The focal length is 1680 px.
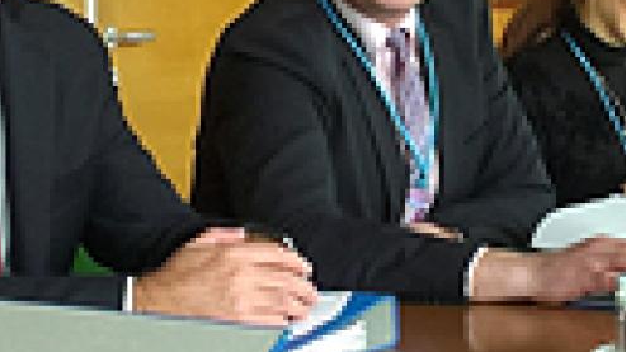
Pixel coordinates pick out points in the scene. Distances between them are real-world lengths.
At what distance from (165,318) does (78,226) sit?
4.18ft

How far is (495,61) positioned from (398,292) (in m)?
1.08

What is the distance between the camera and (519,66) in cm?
396

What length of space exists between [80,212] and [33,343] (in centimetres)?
125

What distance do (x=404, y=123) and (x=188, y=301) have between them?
3.55 ft

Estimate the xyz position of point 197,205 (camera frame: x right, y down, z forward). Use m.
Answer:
(-0.20, 0.05, 3.00)

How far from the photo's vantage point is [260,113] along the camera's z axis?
2755 mm

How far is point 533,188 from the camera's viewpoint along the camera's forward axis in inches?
124

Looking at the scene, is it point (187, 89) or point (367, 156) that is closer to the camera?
point (367, 156)

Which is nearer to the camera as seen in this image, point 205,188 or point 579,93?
point 205,188

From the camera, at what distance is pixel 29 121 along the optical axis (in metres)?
2.45

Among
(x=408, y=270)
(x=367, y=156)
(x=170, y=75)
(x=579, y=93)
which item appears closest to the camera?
(x=408, y=270)

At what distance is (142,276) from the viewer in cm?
199

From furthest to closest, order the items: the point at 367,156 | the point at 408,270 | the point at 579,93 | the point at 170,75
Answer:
the point at 170,75
the point at 579,93
the point at 367,156
the point at 408,270

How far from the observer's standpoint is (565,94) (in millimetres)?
3874

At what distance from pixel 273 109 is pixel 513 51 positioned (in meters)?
1.48

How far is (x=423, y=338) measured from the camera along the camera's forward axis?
198 cm

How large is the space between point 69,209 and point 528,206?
0.86m

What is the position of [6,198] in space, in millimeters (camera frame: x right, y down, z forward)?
(-437, 32, 2427)

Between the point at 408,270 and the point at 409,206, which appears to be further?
the point at 409,206

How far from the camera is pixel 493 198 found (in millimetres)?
2986

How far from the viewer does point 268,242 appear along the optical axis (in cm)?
202

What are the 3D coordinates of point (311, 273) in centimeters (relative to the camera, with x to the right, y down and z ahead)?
(0, 12, 215)
